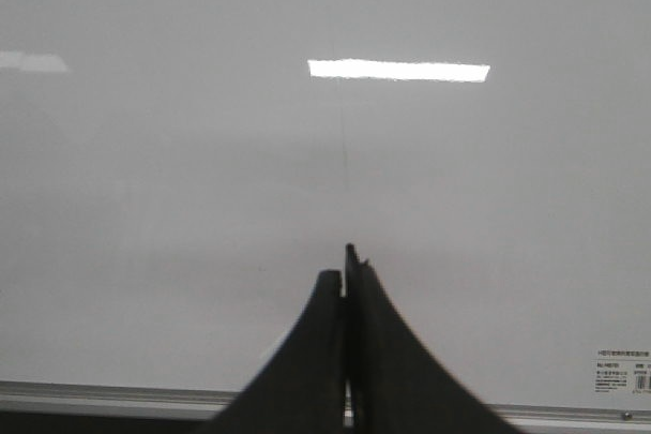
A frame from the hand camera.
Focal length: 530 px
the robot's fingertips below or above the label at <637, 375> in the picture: Above.
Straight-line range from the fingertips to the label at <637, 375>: 29.8 cm.
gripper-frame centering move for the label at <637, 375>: Right: 18.1 cm, then down: 16.8 cm.
